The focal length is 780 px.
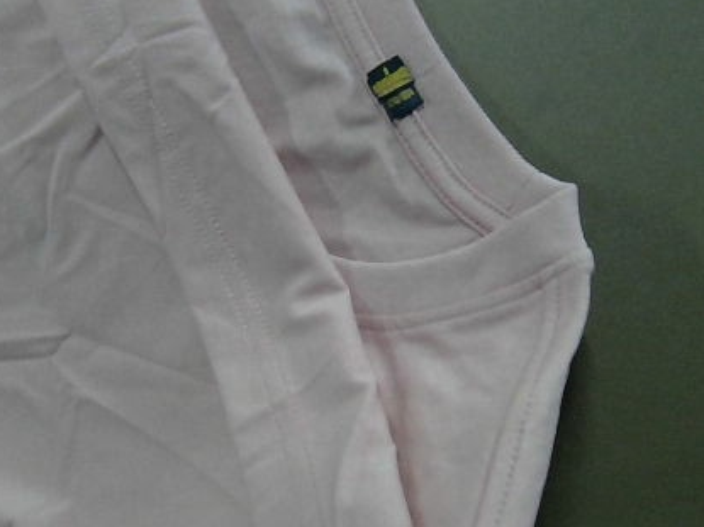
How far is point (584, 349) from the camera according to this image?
0.221 meters

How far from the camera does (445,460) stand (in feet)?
0.678

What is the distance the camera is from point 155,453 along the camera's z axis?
0.811 feet

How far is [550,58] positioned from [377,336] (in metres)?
0.094

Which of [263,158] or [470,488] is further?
[263,158]

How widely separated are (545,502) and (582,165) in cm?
9.7

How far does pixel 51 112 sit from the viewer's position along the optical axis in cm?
26.2

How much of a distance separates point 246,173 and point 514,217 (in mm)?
78

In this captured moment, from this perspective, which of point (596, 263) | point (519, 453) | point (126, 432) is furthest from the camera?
point (126, 432)

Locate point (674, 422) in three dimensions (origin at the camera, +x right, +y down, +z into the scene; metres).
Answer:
(0.090, 0.044, 0.214)

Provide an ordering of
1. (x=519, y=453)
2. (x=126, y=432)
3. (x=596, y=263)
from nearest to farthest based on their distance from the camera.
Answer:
(x=519, y=453)
(x=596, y=263)
(x=126, y=432)

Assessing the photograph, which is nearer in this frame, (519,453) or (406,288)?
(519,453)

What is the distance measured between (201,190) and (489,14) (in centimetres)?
9.9

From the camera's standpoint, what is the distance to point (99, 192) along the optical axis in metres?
0.257

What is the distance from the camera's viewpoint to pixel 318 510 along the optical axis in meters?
0.194

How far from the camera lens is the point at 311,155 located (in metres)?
0.240

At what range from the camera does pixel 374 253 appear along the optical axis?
0.231 meters

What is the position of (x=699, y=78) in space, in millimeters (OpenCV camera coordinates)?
(96, -51, 218)

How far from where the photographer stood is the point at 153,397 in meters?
0.247

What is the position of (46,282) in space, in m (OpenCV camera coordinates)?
(-0.099, 0.006, 0.258)

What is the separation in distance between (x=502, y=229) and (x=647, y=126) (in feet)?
0.162

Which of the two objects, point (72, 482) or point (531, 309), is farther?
point (72, 482)

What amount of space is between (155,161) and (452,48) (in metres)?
0.095
